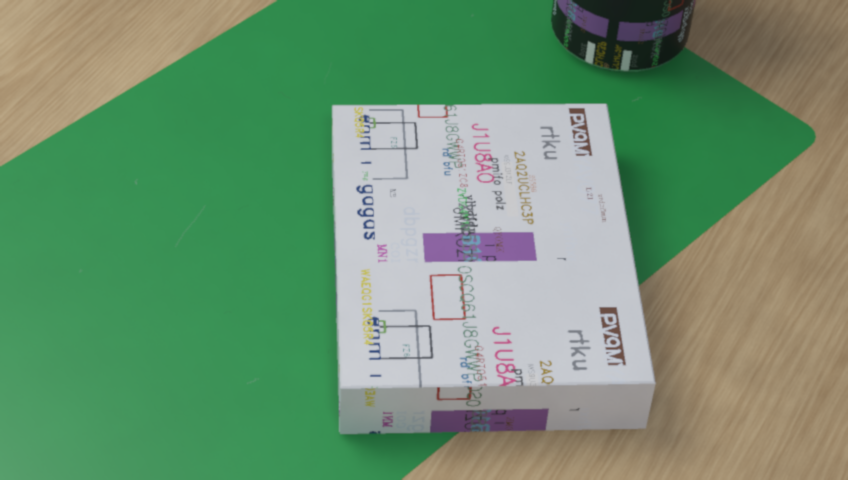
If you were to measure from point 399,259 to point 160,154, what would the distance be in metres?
0.15

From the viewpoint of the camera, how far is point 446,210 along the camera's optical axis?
84.7cm

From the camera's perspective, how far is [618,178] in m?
0.86

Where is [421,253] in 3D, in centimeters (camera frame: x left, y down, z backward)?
(0.1, 0.6, -82.8)

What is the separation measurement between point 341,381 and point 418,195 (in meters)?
0.11

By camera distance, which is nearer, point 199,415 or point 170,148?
point 199,415

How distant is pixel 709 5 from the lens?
3.299 feet

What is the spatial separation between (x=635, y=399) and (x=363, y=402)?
11.7 centimetres

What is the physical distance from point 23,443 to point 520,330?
21.9cm

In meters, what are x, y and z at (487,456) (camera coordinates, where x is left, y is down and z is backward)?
(-0.027, 0.094, -0.796)

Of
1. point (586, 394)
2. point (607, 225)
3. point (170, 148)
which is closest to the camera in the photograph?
point (586, 394)

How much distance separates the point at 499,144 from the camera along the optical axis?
877 millimetres

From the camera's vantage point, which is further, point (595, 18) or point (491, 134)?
point (595, 18)

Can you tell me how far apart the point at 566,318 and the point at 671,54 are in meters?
0.22

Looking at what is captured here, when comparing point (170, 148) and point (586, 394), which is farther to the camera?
point (170, 148)

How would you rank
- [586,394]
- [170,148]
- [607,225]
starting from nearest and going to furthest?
[586,394] < [607,225] < [170,148]

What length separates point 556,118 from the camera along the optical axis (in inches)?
35.08

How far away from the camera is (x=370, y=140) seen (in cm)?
87.5

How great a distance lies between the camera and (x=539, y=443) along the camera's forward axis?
0.80 metres

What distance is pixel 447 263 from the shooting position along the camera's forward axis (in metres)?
0.82

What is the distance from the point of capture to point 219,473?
30.86 inches

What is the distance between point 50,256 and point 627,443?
0.925ft

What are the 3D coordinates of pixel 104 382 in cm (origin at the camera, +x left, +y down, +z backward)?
(14.1, 6.3, -81.4)
